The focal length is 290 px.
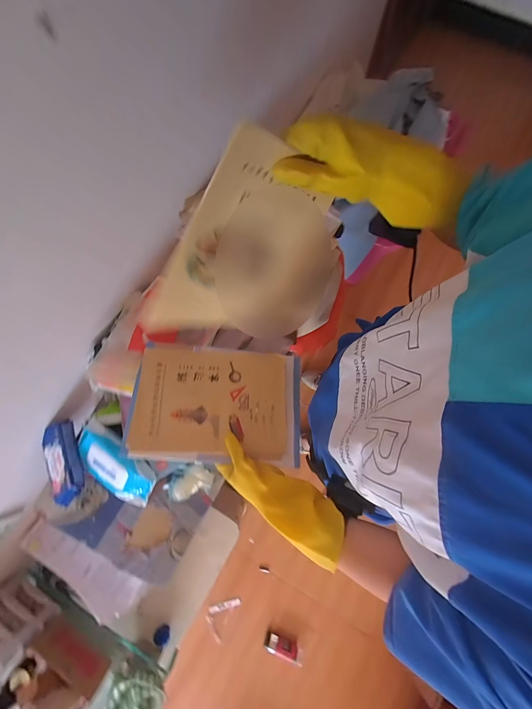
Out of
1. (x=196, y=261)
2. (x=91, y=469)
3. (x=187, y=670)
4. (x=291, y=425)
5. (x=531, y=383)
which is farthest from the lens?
(x=187, y=670)

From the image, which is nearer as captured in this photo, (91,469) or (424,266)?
(91,469)

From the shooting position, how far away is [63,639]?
71.8 centimetres

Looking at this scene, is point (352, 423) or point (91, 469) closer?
point (352, 423)

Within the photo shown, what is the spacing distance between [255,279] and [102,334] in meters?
0.353

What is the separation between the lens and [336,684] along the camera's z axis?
112.4 centimetres

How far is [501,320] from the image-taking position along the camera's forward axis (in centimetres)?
21.6

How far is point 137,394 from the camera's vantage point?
0.502 meters

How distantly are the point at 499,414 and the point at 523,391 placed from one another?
0.070 feet

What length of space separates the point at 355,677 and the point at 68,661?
1.049 metres

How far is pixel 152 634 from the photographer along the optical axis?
88.4 cm

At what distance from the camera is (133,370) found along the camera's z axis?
0.537 m

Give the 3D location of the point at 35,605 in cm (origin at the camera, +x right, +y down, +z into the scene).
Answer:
(-59.1, 64.2, 74.3)

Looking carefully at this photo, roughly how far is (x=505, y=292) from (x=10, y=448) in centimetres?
255.5

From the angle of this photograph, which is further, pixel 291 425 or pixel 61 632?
pixel 61 632

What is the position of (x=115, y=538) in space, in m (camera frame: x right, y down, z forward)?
(-0.306, 0.375, 0.591)

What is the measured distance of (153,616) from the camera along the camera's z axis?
900mm

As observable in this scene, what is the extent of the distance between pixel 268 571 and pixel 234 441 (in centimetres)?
108.7

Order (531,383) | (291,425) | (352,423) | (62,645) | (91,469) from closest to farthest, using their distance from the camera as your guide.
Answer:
(531,383)
(352,423)
(291,425)
(91,469)
(62,645)

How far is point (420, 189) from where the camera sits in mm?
309

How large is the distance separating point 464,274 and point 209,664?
1.608m

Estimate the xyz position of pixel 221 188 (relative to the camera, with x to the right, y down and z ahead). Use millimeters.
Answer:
(-41, -154, 270)

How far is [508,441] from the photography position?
186 mm
